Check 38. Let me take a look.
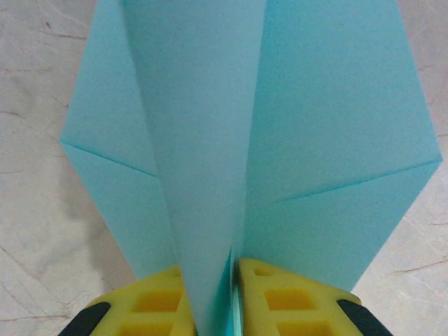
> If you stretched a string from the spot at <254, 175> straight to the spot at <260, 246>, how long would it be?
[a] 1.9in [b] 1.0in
b
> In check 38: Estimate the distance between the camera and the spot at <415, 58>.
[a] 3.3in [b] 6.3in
a
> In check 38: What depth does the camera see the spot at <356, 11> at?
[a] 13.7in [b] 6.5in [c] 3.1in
c
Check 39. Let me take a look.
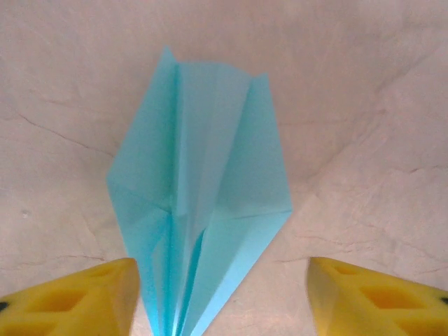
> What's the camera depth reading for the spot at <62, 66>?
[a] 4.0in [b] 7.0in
b
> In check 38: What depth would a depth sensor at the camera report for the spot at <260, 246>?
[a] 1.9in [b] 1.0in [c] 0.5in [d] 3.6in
d
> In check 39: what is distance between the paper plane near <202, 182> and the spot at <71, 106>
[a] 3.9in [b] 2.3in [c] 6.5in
a
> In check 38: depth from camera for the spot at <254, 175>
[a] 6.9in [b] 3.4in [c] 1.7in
b
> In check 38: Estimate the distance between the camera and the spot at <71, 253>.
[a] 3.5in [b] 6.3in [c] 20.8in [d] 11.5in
a
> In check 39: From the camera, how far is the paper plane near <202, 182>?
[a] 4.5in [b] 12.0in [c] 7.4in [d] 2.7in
c
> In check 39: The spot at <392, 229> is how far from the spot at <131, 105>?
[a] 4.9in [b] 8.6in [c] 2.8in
b
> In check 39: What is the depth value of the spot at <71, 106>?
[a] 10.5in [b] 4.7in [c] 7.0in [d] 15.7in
c
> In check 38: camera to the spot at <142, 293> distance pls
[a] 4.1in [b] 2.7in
b
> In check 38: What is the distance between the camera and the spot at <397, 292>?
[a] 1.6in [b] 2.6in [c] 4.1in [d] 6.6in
c
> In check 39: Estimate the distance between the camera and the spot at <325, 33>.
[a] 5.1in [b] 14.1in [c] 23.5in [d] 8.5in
d
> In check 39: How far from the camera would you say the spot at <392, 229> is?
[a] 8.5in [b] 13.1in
a
